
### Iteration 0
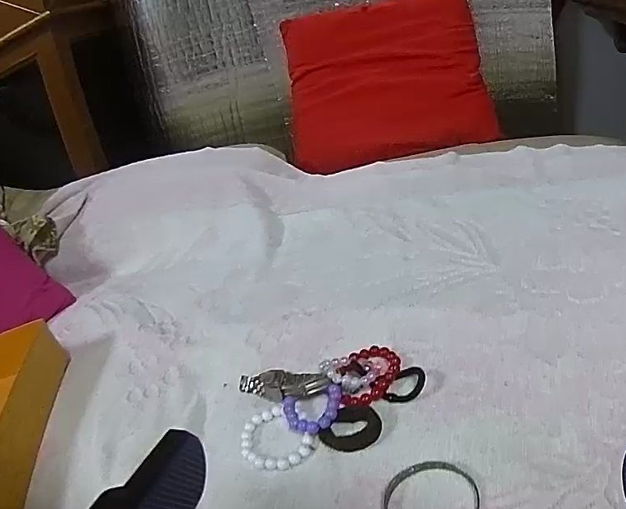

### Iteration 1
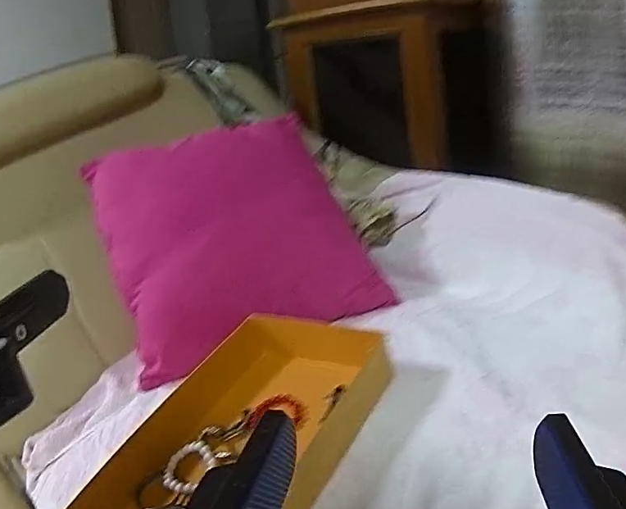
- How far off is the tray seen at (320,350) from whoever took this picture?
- 613 mm
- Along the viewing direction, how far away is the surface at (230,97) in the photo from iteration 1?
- 1098 mm
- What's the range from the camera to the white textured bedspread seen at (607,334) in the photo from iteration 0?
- 365 mm
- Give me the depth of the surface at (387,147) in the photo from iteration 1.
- 1166 mm
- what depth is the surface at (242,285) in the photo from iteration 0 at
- 583 mm
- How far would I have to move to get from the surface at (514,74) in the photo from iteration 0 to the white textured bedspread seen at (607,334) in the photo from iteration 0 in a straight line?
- 853 mm
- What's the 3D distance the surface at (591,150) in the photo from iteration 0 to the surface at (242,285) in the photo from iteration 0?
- 554 mm
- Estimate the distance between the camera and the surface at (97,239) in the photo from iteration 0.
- 792 mm
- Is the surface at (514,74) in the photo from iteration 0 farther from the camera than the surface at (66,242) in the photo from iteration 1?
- yes
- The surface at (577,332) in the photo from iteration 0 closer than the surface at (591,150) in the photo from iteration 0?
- yes
